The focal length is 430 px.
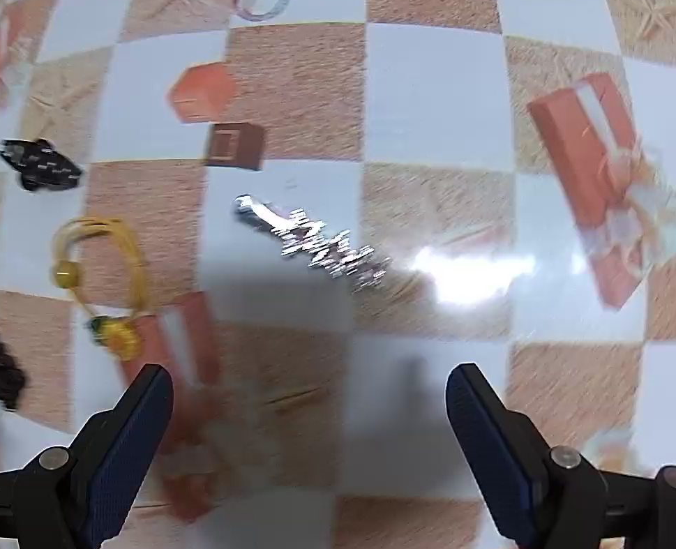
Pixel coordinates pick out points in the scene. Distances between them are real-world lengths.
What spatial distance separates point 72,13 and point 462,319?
26.8 centimetres

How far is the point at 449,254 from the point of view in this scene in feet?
0.53

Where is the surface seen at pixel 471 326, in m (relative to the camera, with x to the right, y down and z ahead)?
(0.051, 0.020, 0.159)

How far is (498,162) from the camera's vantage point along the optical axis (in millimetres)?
161

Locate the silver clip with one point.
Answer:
(312,247)

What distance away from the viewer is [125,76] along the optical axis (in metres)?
0.18

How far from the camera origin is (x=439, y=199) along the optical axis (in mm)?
162

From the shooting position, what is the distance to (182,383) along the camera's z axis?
16.7 cm

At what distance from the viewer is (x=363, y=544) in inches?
6.18

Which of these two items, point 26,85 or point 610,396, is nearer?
point 610,396

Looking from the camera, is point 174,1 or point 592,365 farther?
point 174,1

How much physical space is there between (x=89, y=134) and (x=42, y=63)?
2.92 inches

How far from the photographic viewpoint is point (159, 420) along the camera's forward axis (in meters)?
0.10

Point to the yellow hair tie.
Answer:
(103, 271)

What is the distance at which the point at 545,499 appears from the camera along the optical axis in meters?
0.07

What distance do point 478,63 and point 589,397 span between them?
149 millimetres

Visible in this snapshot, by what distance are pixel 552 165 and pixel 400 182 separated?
0.216ft

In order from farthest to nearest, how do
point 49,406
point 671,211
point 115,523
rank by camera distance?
point 49,406 → point 671,211 → point 115,523

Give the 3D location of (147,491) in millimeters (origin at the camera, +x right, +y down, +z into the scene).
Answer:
(-86, 101, 166)
